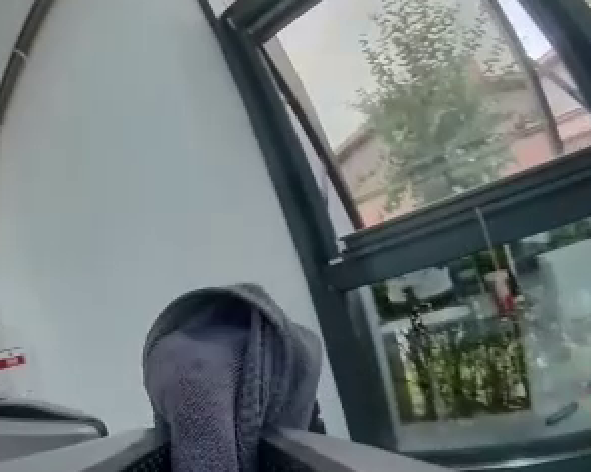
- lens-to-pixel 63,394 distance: 100 cm
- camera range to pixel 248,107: 78 cm
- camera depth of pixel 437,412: 77 cm
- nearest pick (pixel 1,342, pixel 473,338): pixel 473,338
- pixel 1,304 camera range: 157 cm
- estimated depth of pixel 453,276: 75 cm
